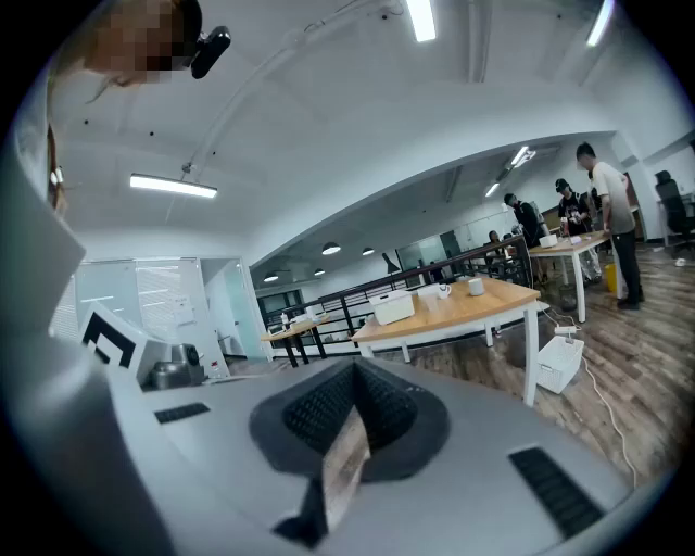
What is the depth value of pixel x=464, y=346?
152 cm.
Please report the distance between the lens and pixel x=498, y=282.
90 cm.
Seen from the camera, which is farther off, pixel x=433, y=133 or pixel x=310, y=139?
Pixel x=310, y=139.
